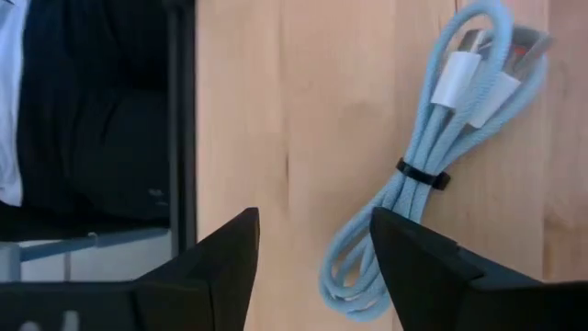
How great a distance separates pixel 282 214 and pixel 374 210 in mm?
42

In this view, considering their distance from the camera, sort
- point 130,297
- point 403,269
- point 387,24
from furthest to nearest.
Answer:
1. point 387,24
2. point 403,269
3. point 130,297

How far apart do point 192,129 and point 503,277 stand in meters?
0.14

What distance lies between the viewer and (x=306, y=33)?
0.13 metres

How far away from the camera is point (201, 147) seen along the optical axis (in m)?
0.15

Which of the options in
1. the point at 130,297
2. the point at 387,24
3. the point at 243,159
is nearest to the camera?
the point at 130,297

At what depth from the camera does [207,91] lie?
0.493 feet

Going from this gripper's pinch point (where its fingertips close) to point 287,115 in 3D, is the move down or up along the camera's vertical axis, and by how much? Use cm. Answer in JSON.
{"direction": "up", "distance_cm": 4.1}

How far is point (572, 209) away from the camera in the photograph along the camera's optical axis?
0.294 ft

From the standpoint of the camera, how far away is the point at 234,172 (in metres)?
0.14

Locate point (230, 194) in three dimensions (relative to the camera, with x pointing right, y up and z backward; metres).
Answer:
(-0.030, -0.013, -0.146)

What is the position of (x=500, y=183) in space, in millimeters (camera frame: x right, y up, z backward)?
(69, -5, -97)

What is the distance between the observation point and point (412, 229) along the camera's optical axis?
0.283ft

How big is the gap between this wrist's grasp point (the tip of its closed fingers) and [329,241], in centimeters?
2.0

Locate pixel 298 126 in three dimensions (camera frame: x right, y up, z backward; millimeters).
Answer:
(3, 18, -129)

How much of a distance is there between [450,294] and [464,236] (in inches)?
1.79

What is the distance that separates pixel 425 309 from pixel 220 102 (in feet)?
0.40

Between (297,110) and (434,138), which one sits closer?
(434,138)

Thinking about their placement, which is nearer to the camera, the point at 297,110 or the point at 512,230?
the point at 512,230

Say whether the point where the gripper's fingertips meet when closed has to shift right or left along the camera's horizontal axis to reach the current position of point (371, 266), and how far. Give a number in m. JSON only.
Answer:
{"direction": "right", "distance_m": 0.020}

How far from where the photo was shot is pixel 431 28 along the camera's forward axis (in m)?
0.11

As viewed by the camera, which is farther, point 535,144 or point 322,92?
point 322,92

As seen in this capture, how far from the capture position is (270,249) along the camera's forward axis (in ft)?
0.45

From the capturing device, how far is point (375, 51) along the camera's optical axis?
0.11 metres

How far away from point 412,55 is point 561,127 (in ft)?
0.17

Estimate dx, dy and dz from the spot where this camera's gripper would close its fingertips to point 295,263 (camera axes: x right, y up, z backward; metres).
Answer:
(-0.009, -0.024, -0.023)
